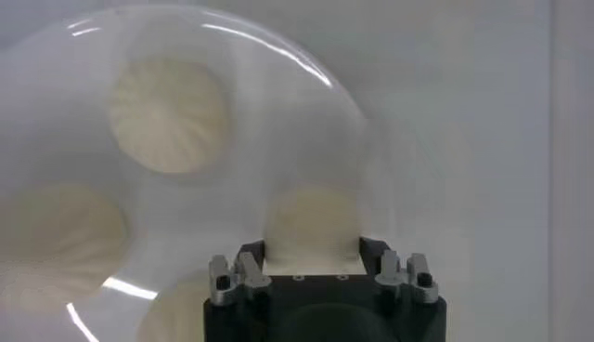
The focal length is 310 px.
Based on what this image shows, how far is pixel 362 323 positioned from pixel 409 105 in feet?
0.665

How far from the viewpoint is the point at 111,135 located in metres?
0.239

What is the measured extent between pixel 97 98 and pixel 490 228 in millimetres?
362

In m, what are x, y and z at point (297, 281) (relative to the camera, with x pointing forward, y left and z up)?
(0.162, 0.002, -0.056)

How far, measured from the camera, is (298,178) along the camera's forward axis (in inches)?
10.18

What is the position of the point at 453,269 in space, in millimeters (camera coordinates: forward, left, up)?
(285, -142, -88)

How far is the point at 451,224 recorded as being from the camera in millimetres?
284

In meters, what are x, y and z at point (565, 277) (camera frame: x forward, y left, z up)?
(0.315, -0.274, -0.106)

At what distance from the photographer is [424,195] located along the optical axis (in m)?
0.277

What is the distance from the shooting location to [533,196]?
305 mm

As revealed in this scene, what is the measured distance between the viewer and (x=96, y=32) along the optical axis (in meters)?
0.204

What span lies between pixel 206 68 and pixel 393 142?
6.49 inches

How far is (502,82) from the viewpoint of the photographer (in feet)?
0.969

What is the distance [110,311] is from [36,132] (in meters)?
0.144

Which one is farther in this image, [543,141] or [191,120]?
[543,141]

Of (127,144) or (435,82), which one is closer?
(127,144)

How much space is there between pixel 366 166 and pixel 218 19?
0.516 feet

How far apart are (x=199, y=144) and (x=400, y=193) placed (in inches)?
6.91

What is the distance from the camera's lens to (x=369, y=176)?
260mm

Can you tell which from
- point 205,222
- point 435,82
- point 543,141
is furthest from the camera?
point 543,141

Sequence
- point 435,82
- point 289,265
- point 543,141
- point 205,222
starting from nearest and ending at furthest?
point 289,265 → point 205,222 → point 435,82 → point 543,141

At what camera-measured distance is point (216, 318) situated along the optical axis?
13.8 centimetres

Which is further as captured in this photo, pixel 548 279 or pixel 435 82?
pixel 548 279
